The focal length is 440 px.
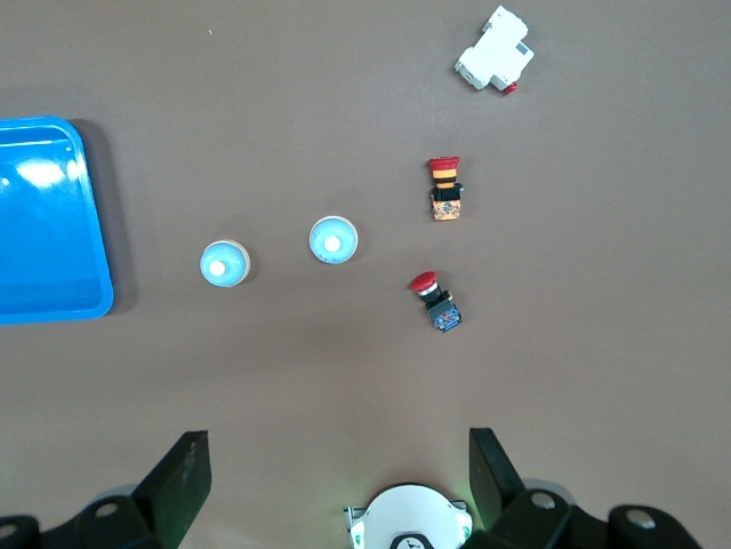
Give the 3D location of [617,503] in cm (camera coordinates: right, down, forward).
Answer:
(38.6, 35.2, 67.7)

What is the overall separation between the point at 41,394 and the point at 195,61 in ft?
1.778

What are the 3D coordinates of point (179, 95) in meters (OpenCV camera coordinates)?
(-0.241, -0.231, 0.561)

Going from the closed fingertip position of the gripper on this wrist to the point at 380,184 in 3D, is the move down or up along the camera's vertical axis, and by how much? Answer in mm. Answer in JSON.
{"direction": "up", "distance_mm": 179}

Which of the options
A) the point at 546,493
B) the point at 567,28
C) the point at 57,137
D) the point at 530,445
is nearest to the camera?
the point at 546,493

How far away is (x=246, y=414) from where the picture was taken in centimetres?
66.2

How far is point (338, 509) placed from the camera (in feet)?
2.283

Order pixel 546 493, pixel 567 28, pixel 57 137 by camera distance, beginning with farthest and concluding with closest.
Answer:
pixel 57 137, pixel 567 28, pixel 546 493

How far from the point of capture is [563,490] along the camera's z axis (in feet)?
2.213

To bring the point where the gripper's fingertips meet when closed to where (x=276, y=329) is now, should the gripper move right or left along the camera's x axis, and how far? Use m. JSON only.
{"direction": "left", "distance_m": 0.119}

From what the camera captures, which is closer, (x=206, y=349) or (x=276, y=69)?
(x=276, y=69)

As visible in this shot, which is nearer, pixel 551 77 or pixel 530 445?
pixel 551 77

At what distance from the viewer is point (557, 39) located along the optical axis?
0.532 m

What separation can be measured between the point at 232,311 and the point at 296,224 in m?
0.156

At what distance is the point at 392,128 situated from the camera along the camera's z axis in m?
0.563

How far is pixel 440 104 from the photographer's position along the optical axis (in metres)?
0.554

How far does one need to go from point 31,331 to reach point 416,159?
0.607m

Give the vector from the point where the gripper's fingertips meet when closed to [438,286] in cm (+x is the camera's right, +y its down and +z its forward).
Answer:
(10.2, -4.6, 41.7)

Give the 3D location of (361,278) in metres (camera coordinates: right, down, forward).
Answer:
(-0.009, 0.003, 0.609)

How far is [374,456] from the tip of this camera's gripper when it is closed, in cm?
55.2

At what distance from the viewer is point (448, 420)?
653mm

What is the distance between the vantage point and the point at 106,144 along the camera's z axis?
22.75 inches

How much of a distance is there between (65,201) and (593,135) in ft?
2.298

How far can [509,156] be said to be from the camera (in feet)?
1.854

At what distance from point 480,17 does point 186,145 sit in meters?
0.401

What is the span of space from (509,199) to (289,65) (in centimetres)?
32.8
